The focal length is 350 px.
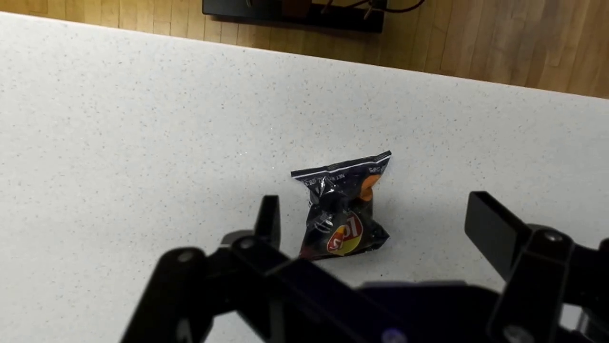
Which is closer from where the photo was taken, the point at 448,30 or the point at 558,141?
the point at 558,141

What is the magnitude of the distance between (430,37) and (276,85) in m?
1.049

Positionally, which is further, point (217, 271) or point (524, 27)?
point (524, 27)

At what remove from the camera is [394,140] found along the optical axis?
47.2 cm

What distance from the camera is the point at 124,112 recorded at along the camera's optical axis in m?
0.440

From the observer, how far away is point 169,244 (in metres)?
0.478

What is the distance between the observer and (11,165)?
443mm

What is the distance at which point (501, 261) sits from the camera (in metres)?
0.133

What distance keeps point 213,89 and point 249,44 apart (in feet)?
2.912

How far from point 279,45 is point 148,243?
963 mm

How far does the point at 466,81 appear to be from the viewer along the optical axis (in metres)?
0.462

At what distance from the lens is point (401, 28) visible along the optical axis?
1276mm

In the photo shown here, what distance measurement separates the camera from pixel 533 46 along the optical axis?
1.329 metres

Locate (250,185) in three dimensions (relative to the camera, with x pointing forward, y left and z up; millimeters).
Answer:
(470, 78, -24)

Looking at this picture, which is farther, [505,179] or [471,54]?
[471,54]

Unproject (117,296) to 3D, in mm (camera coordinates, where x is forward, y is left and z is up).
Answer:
(488, 267, -181)

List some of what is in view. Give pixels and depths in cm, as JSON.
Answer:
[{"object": "packet", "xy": [340, 209], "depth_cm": 42.5}]

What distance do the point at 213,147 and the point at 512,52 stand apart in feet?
4.336
